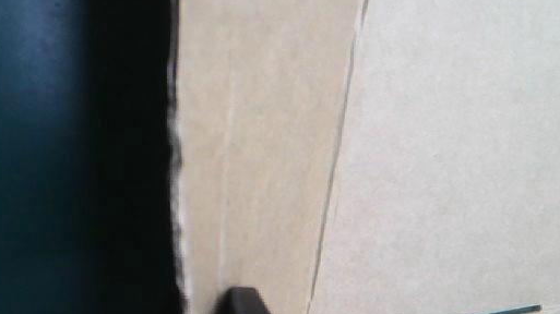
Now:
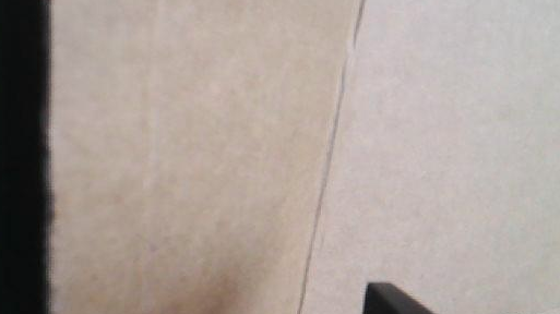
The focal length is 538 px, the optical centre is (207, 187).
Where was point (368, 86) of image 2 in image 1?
[377, 65]
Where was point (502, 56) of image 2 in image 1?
[511, 40]
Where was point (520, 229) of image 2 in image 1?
[538, 214]
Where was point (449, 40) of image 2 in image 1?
[456, 23]
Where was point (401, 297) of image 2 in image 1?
on the gripper
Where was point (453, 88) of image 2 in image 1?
[462, 70]
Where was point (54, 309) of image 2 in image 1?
moved
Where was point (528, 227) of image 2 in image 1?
[547, 212]
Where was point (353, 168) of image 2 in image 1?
[364, 143]
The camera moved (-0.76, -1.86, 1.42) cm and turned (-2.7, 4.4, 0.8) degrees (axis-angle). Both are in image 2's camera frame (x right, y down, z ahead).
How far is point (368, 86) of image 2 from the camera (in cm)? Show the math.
Match in image 1: (377, 65)
Lens distortion: small
With the camera's turn undone = (377, 65) rotated by (2.7, -4.4, -0.8) degrees = (332, 39)
Shift in y = 39 − 86 = -47 px
Pixels from centre = 39 − 187 = -148 px
Depth = (focal length × move down − pixels from centre × move ahead) ÷ shift = (538 × (-1.86) − (-148) × 1.42) ÷ (-47) = (-1000.68 − (-210.16)) ÷ (-47) = -790.52 ÷ (-47) = 16.8 cm
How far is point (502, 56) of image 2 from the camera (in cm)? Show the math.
Match in image 1: (511, 40)
Lens distortion: small
With the camera's turn undone = (511, 40) rotated by (2.7, -4.4, -0.8) degrees = (460, 15)
Shift in x = 460 − 502 = -42 px
Pixels from centre = 460 − 207 = 253 px
Depth = (focal length × move right − pixels from centre × move ahead) ÷ shift = (538 × (-0.76) − 253 × 1.42) ÷ (-42) = (-408.88 − 359.26) ÷ (-42) = -768.14 ÷ (-42) = 18.3 cm
